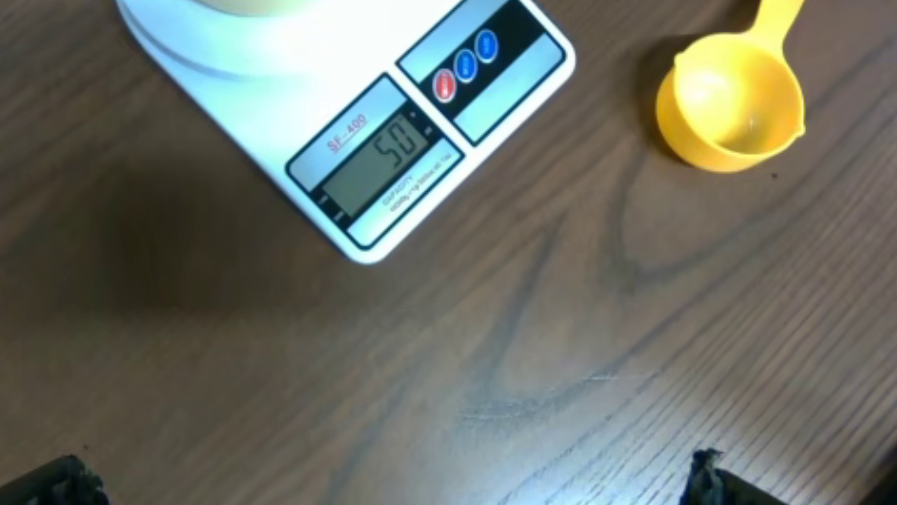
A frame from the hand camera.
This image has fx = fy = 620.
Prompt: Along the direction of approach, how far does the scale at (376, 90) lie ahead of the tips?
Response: 232 mm along the approach axis.

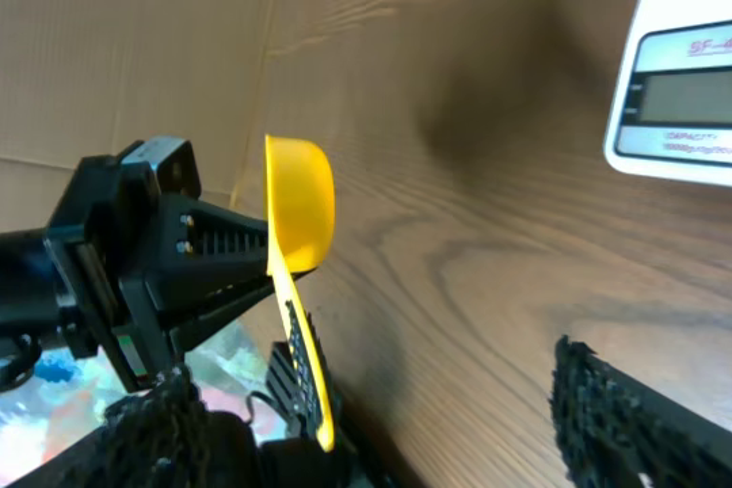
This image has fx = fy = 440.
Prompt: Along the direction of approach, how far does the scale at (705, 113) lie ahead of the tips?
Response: 111 mm along the approach axis.

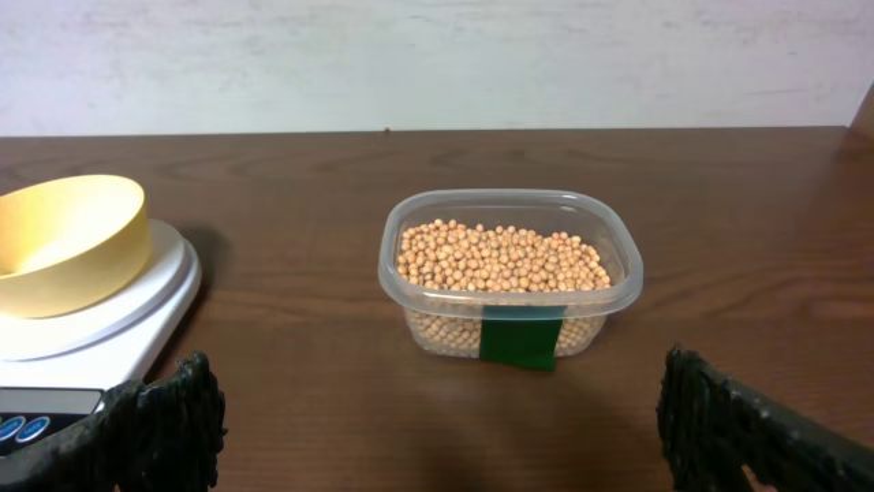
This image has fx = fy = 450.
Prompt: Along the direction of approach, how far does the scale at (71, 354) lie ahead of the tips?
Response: 153 mm along the approach axis.

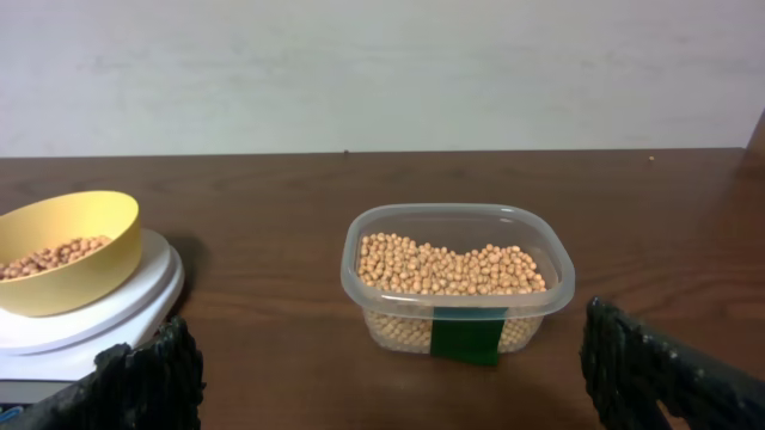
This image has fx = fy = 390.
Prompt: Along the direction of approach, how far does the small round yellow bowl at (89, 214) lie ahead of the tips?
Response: 235 mm along the approach axis.

